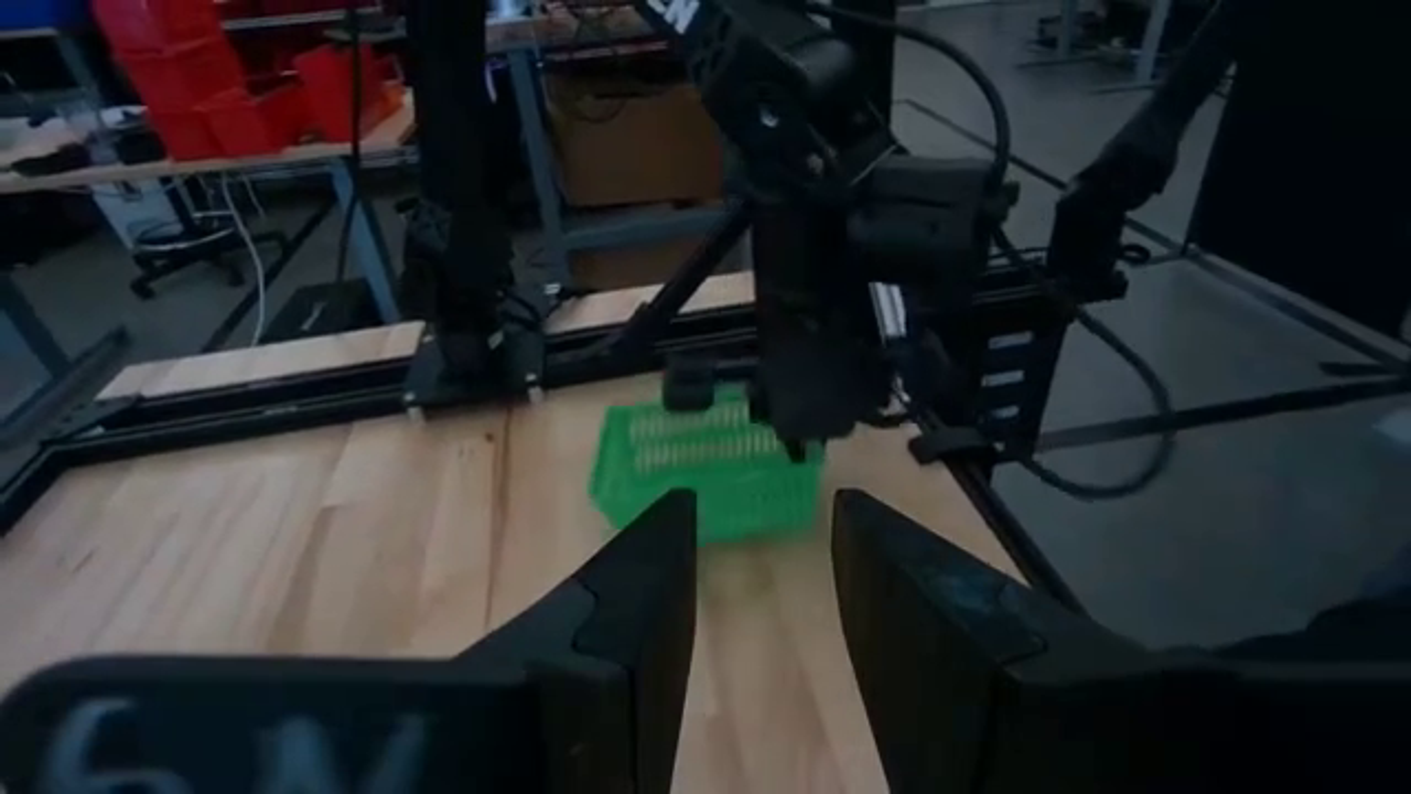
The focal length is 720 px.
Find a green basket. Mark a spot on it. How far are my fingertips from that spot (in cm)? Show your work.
Where the fingertips would meet: at (776, 529), depth ≈ 11.0 cm
Green basket: at (713, 453), depth ≈ 47.5 cm
Ahead = object depth - fingertip depth = 47.5 - 11.0 = 36.5 cm
Right of the fingertips ≈ -0.8 cm
Down from the fingertips ≈ 1.3 cm
Distance = sqrt(ahead^2 + right^2 + down^2) = sqrt(36.5^2 + (-0.8)^2 + 1.3^2) = 36.5 cm
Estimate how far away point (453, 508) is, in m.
0.544
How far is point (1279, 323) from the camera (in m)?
2.262
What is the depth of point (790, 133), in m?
0.353
